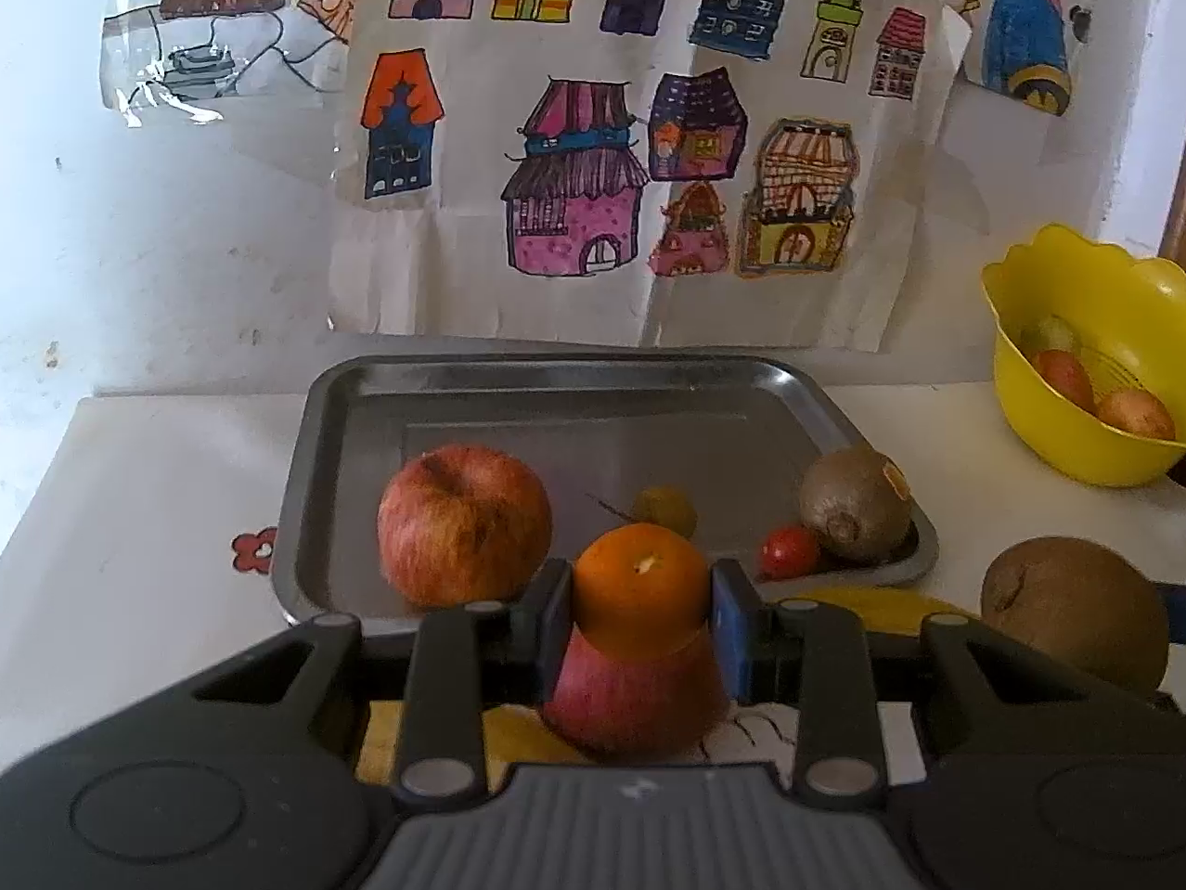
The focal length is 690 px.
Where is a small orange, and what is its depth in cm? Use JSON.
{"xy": [641, 586], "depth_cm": 13.8}
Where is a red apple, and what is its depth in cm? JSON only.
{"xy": [466, 514], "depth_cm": 23.2}
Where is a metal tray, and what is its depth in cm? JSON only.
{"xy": [728, 431], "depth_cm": 40.7}
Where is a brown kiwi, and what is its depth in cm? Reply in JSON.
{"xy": [853, 494], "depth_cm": 29.9}
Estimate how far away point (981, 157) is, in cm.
43.4
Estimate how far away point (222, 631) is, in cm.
22.3
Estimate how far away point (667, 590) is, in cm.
13.9
